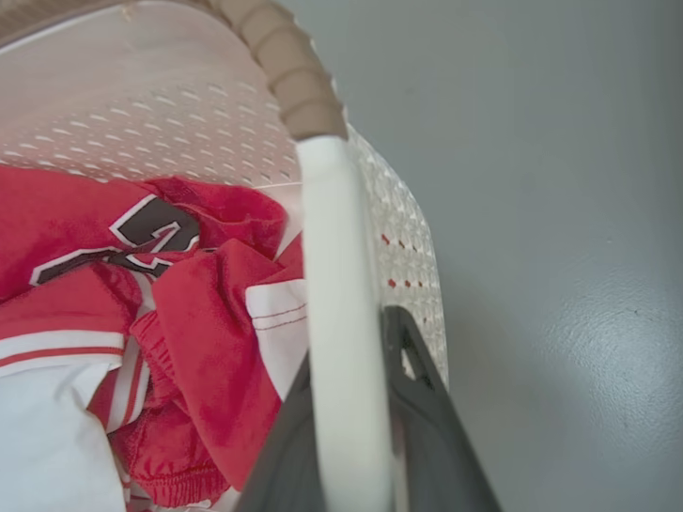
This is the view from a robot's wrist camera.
| the spot at (395,131) camera distance (inches) | 9.7 |
| the spot at (585,402) camera distance (inches) | 7.6 |
| the spot at (655,63) camera distance (inches) | 7.9 |
| the spot at (39,169) camera distance (inches) | 8.5 |
| the spot at (247,359) camera distance (inches) | 7.5 |
| the spot at (174,74) camera distance (inches) | 6.2 |
